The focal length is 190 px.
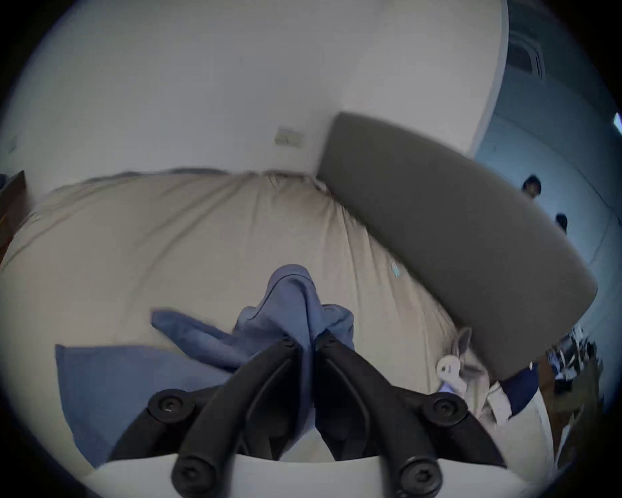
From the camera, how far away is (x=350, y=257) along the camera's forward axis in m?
0.617

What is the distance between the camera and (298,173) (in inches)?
45.55

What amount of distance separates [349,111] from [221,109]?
69.9cm

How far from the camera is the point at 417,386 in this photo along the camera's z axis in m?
0.325

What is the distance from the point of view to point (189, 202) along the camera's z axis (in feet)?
1.968

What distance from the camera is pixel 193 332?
26.9 cm

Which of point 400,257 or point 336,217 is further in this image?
point 336,217

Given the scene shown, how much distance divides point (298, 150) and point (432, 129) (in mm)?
800

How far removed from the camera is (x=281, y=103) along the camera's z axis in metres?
0.847

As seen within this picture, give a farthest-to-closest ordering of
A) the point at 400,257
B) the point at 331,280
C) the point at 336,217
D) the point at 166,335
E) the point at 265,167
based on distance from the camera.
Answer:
1. the point at 265,167
2. the point at 336,217
3. the point at 400,257
4. the point at 331,280
5. the point at 166,335

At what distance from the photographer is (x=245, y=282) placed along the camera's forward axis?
1.416ft

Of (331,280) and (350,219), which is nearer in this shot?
(331,280)

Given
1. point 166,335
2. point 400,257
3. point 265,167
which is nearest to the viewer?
point 166,335

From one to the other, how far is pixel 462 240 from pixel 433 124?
470 millimetres

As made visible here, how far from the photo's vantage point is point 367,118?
76.2cm

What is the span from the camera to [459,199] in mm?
469

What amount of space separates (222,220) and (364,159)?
26.80 inches

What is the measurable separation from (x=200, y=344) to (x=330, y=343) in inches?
11.09

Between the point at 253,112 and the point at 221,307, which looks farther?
the point at 253,112

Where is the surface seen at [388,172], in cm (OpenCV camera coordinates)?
(32.3, -31.9, 71.0)

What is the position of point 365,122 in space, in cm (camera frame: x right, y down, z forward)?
(26.6, -61.7, 77.7)

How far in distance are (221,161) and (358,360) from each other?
116.3cm

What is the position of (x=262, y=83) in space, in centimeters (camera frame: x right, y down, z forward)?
(-25.2, -86.4, 72.3)
